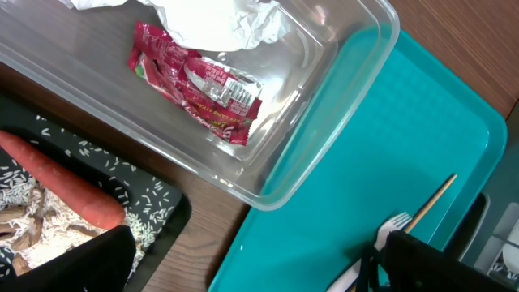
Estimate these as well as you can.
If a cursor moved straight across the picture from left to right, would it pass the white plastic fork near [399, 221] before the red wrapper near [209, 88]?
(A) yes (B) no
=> B
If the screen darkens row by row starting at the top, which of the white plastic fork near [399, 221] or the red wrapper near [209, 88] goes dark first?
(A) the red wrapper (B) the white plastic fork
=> A
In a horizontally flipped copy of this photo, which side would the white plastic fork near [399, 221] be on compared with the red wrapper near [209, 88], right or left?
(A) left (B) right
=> A
